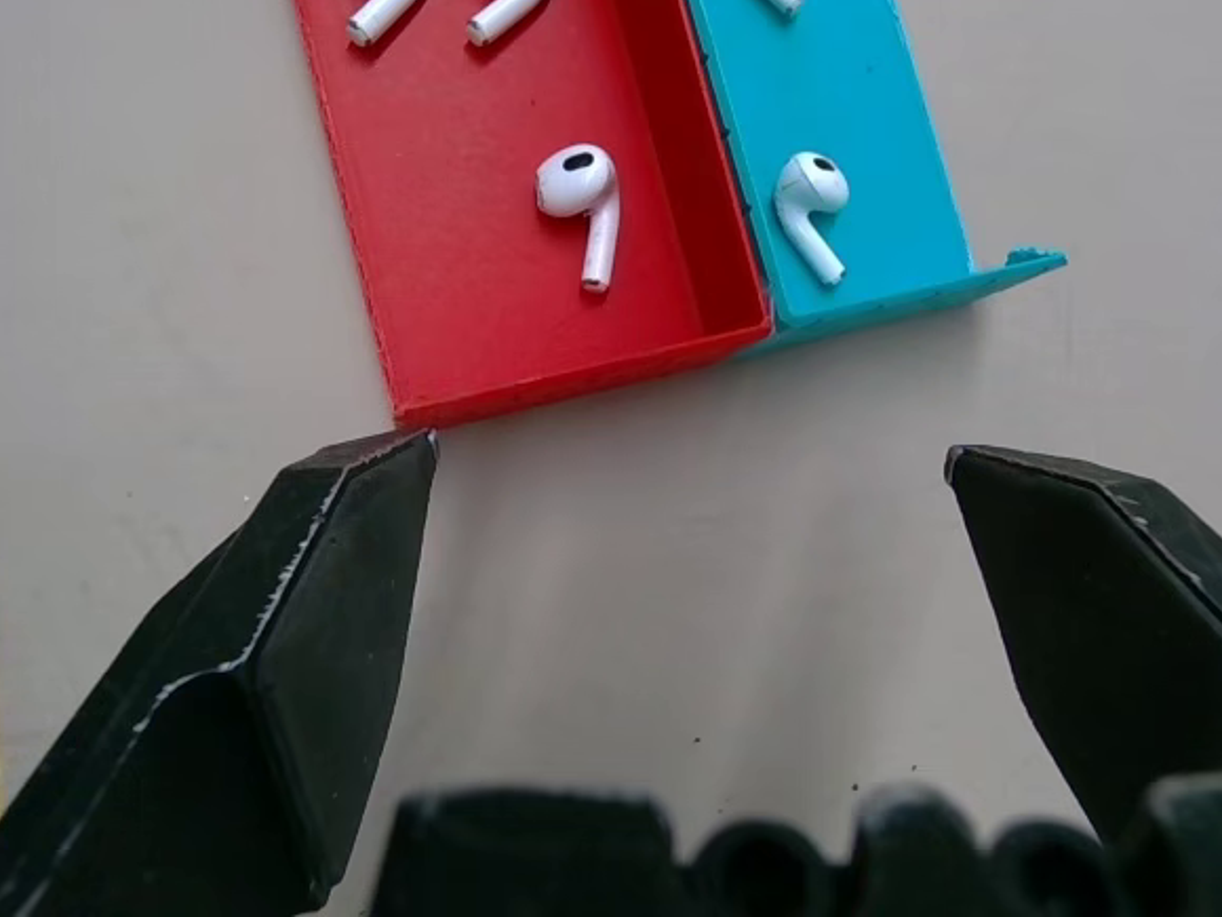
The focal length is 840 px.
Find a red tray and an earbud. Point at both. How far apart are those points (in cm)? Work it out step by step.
Red tray: at (441, 127), depth: about 17.8 cm
Earbud: at (576, 180), depth: about 17.2 cm
Difference across the image: about 3.2 cm
Depth difference = 17.8 - 17.2 = 0.6 cm
Straight-line distance = sqrt(difference across the image^2 + depth difference^2) = sqrt(3.2^2 + 0.6^2) = 3.3 cm
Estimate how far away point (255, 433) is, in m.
0.160
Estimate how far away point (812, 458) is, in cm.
18.7
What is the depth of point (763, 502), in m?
0.182
